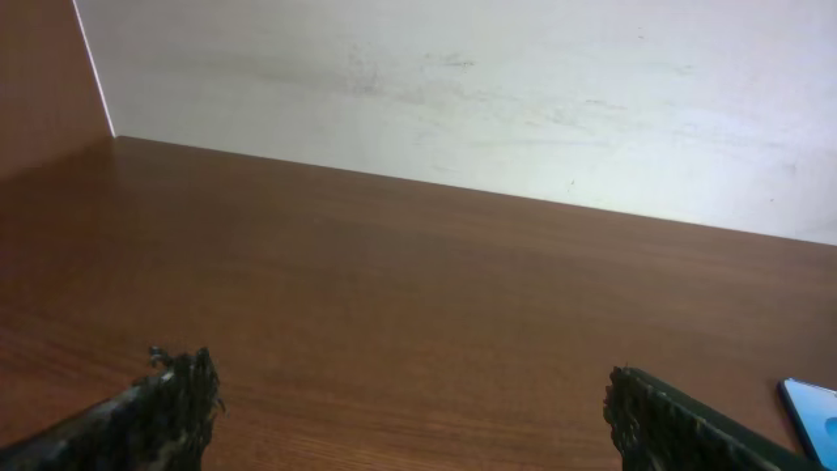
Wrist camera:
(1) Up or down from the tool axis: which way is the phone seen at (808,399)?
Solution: down
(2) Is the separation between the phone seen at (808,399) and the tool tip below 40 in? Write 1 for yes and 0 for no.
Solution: 1
